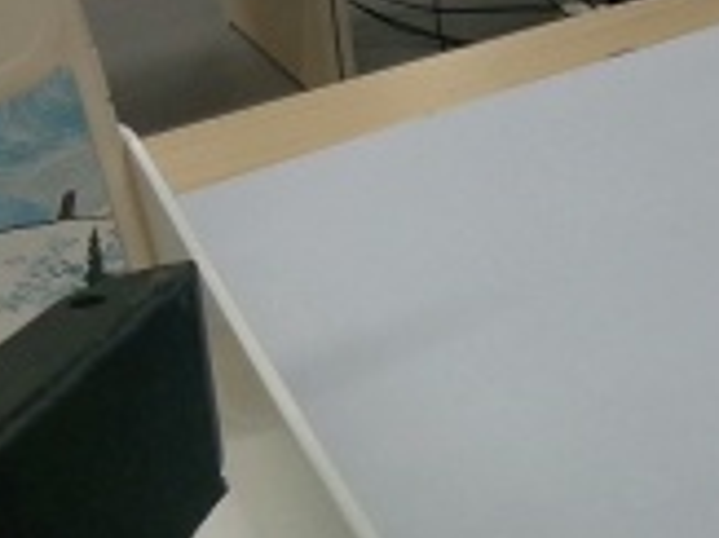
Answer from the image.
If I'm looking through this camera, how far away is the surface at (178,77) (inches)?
83.7 inches.
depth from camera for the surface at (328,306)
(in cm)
35.9 centimeters.
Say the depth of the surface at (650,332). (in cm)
32.6 centimeters.
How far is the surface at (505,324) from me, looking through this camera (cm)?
34.0 centimeters.
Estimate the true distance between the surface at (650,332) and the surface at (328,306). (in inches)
4.6 inches.
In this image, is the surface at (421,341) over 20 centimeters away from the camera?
Yes.
